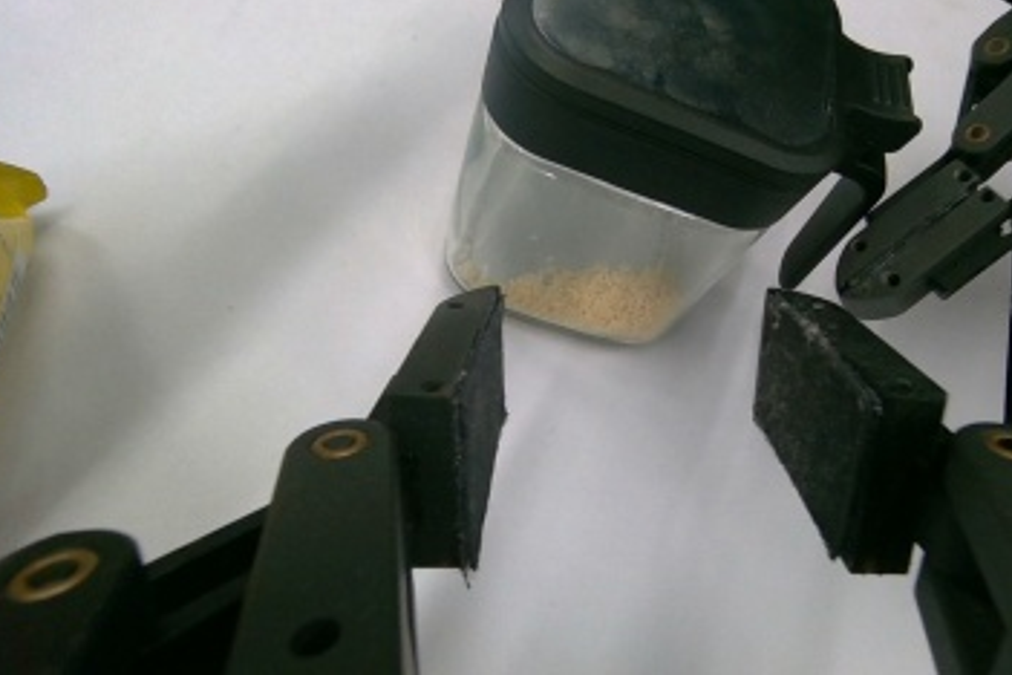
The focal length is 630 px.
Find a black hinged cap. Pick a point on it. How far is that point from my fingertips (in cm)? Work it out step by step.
Where the fingertips would meet: at (626, 340), depth ≈ 11.2 cm
Black hinged cap: at (696, 90), depth ≈ 12.2 cm
Forward = object depth - fingertip depth = 12.2 - 11.2 = 1.0 cm
Right of the fingertips ≈ 1.5 cm
Down from the fingertips ≈ -4.8 cm
Straight-line distance = √(forward² + right² + down²) = √(1.0² + 1.5² + (-4.8)²) = 5.1 cm
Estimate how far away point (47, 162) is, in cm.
16.5
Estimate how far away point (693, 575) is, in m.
0.169
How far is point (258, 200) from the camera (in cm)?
17.8
